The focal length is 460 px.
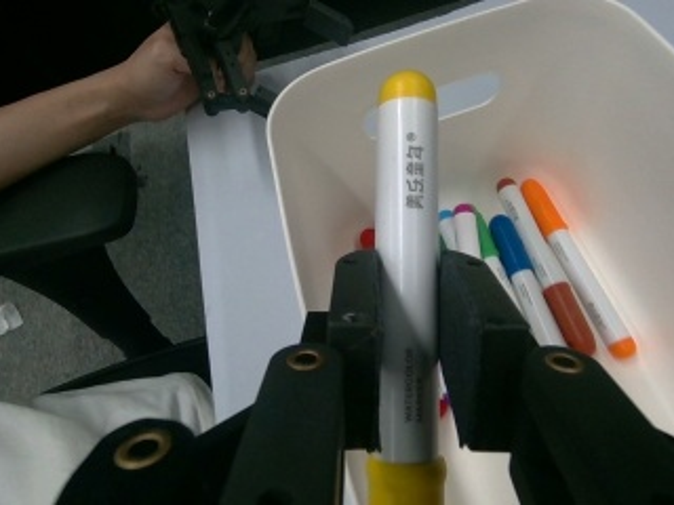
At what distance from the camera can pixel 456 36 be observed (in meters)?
0.23

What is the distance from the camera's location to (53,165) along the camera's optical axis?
0.40 m

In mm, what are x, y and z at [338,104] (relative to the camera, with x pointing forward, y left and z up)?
(244, -1, 79)

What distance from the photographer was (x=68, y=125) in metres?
0.39

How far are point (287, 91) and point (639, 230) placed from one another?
0.21m

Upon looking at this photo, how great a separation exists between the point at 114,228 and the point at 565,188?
33.6 cm

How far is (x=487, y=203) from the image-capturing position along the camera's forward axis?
32.6 cm

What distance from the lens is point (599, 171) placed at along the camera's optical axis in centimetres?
26.7

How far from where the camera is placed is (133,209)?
38.2 cm

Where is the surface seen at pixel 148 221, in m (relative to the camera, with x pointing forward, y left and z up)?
(1.283, 0.515, 0.084)

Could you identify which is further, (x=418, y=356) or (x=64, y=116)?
(x=64, y=116)

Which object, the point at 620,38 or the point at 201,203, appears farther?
the point at 201,203

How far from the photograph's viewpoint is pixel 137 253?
1.24 metres

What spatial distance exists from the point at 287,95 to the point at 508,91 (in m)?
0.13

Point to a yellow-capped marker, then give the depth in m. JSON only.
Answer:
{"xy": [405, 211], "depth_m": 0.095}

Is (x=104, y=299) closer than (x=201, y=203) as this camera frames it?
No

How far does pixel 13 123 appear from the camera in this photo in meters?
0.37

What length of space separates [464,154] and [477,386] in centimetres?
25.4
